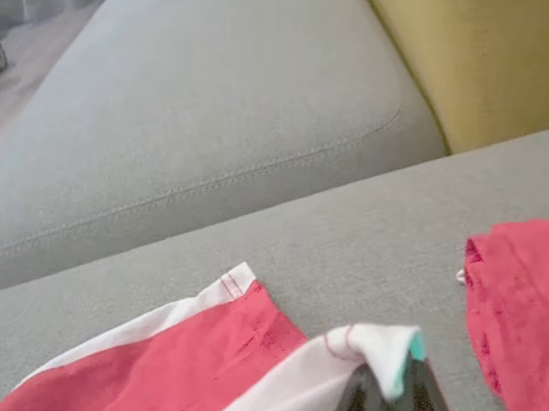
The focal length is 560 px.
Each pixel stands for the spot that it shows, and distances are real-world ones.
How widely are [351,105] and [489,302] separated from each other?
415 millimetres

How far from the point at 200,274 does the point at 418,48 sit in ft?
1.25

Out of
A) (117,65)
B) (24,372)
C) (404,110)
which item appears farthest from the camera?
(117,65)

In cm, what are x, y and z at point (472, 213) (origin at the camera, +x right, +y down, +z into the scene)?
(11.8, 0.3, 32.6)

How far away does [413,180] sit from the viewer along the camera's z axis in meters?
0.39

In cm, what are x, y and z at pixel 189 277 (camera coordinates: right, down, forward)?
(-5.3, 4.6, 36.8)

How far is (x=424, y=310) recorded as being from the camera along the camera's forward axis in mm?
265

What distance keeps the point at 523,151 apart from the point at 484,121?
141 millimetres

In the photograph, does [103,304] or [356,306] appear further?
[103,304]

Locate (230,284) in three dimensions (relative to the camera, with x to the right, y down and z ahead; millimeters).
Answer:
(-25, 45, 326)

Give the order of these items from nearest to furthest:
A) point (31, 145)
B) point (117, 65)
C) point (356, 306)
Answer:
1. point (356, 306)
2. point (31, 145)
3. point (117, 65)

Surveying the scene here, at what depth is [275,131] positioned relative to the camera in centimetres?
59.8

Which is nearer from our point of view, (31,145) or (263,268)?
(263,268)

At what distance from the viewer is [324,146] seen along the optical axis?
57.4 centimetres

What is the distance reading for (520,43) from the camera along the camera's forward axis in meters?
0.47

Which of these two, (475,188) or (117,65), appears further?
(117,65)

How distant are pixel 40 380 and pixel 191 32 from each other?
2.307 ft

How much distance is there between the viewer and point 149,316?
1.053ft

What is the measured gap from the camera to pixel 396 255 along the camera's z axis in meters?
0.31

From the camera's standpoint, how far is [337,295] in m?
0.30

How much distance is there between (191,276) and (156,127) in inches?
12.86

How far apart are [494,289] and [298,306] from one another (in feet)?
0.38

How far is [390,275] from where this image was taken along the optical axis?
0.976ft
